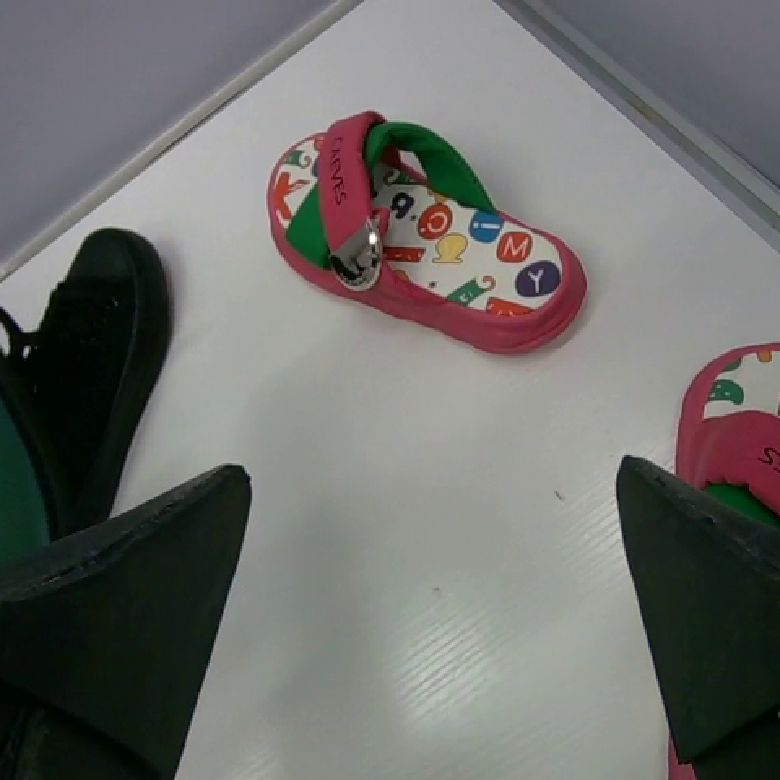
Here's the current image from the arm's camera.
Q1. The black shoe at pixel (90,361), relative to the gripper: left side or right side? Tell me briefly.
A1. Left, that's it.

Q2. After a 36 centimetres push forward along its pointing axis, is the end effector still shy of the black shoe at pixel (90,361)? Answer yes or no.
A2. No

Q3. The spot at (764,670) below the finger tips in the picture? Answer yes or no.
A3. Yes.

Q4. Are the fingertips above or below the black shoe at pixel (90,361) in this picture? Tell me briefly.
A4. In the picture, the fingertips are below the black shoe at pixel (90,361).

